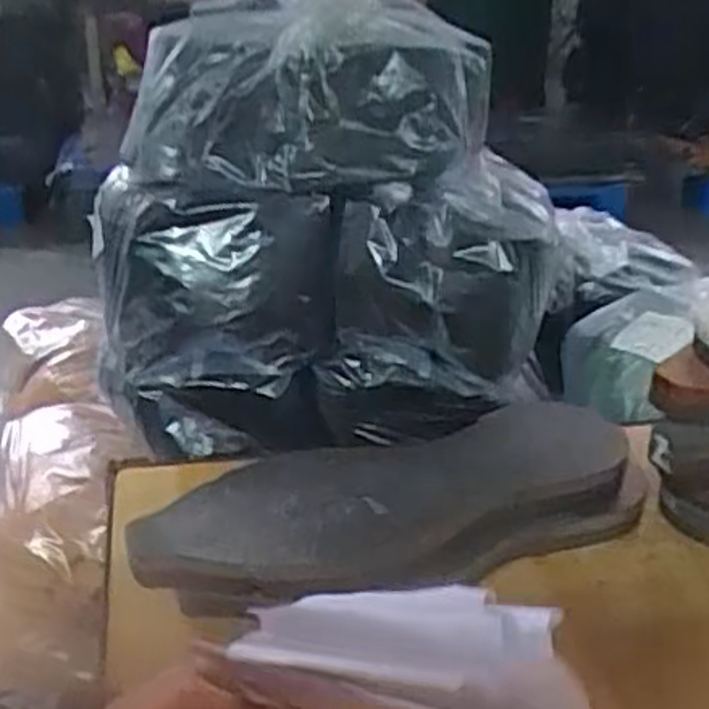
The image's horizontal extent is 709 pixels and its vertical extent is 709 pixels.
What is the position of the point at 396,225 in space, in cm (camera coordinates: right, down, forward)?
(3.0, -9.2, 67.4)

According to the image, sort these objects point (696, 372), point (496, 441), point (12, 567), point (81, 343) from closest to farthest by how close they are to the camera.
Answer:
point (696, 372) → point (496, 441) → point (12, 567) → point (81, 343)

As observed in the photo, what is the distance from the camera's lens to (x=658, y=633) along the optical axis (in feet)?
1.75

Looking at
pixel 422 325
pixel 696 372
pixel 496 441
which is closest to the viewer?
pixel 696 372

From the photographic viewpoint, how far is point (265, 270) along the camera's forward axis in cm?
66.8

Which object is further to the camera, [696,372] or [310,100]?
[310,100]

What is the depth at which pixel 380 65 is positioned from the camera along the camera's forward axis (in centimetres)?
66.5

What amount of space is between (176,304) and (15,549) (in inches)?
9.90

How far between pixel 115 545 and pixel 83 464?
0.27m

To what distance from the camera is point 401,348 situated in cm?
71.3

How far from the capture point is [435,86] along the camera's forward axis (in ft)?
2.17

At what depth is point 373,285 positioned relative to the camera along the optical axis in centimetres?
67.2

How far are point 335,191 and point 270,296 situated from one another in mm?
90

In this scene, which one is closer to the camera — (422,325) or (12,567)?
(422,325)

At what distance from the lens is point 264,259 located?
0.67m

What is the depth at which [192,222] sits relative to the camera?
2.195 feet

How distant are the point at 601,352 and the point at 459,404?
169 mm

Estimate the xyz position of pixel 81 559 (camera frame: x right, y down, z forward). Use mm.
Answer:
(-212, 159, 731)

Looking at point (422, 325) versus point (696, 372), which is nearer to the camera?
point (696, 372)

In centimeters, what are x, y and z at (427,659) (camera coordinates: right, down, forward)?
(1.6, 6.9, 21.4)

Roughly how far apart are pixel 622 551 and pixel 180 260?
1.177 ft

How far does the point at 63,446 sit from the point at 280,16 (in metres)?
0.40

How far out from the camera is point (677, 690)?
0.50 meters
